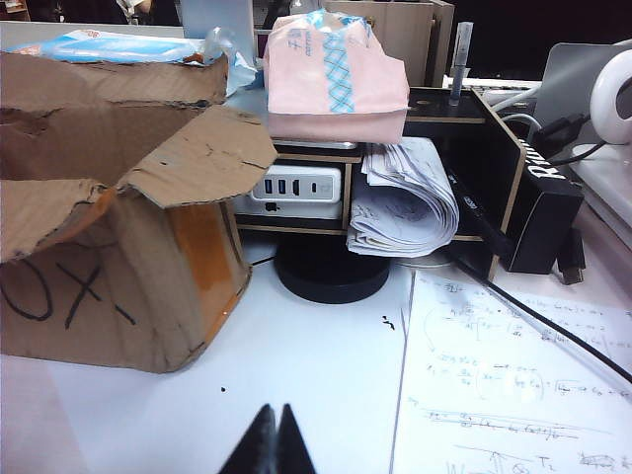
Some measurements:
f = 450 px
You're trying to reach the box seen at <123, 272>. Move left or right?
Left.
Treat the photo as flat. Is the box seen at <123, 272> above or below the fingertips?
Above.
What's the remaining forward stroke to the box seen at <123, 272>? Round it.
14 centimetres.
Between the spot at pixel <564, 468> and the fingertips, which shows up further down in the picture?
The spot at pixel <564, 468>.
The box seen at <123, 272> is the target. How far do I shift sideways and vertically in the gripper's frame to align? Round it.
10 centimetres to the left and 7 centimetres down.
